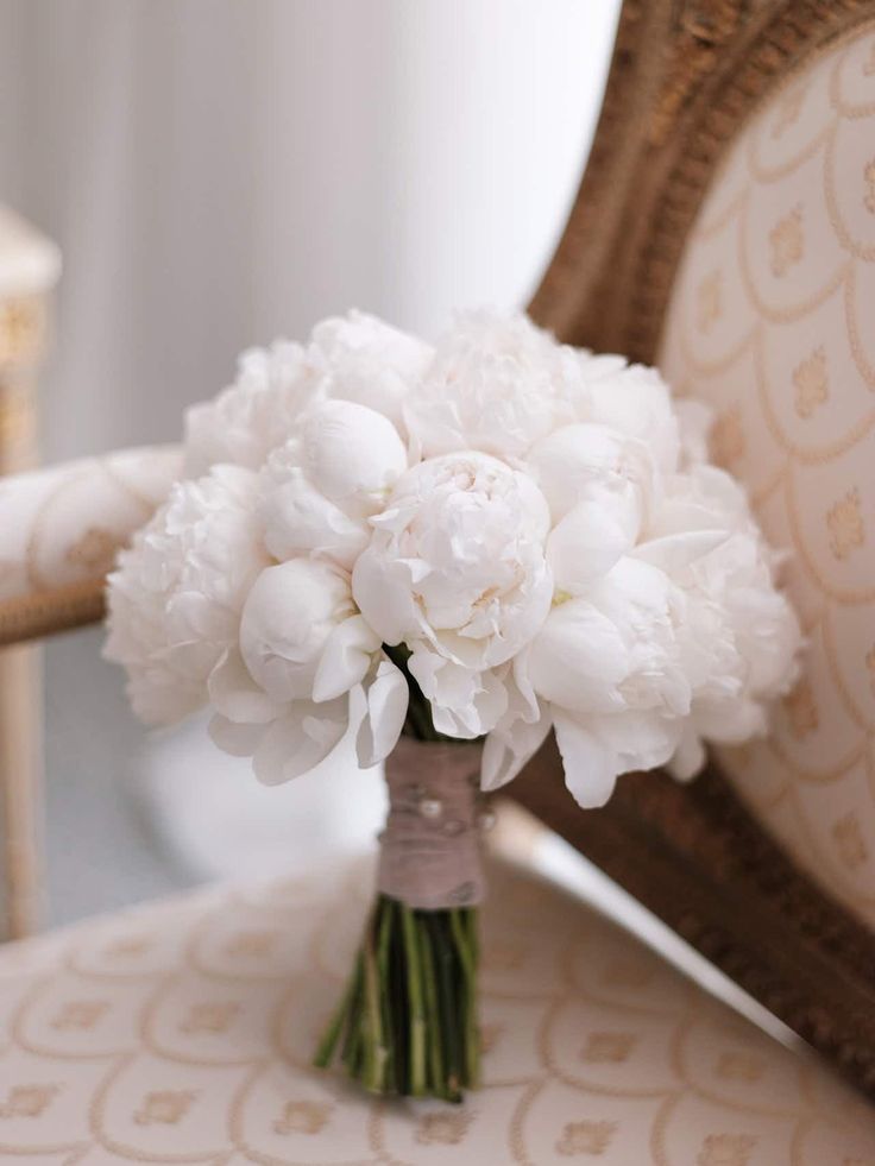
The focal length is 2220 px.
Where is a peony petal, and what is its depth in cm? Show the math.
Pixel: (291, 624)
Opposite edges: (266, 692), (316, 560)
Apparent span = sqrt((316 - 266)**2 + (692 - 560)**2) = 141 px
Actual span ~ 5.3 cm
Depth = focal length * actual span / apparent span = 2220 * 5.3 / 141 = 83.4 cm
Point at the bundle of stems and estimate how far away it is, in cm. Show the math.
Pixel: (410, 987)
Opposite edges: (403, 655), (407, 1094)
Apparent span = sqrt((407 - 403)**2 + (1094 - 655)**2) = 439 px
Actual span ~ 18.8 cm
Depth = focal length * actual span / apparent span = 2220 * 18.8 / 439 = 95.1 cm
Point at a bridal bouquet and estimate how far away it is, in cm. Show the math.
Pixel: (451, 616)
Opposite edges: (379, 1091), (486, 313)
Apparent span = sqrt((486 - 379)**2 + (1091 - 313)**2) = 785 px
Actual span ~ 30.3 cm
Depth = focal length * actual span / apparent span = 2220 * 30.3 / 785 = 85.7 cm
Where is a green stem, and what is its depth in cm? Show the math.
Pixel: (415, 1006)
Opposite edges: (403, 903), (420, 1096)
Apparent span = sqrt((420 - 403)**2 + (1096 - 903)**2) = 194 px
Actual span ~ 8.2 cm
Depth = focal length * actual span / apparent span = 2220 * 8.2 / 194 = 93.8 cm
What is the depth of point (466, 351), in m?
0.89
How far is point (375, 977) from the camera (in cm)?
94.6
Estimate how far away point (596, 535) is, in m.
0.83
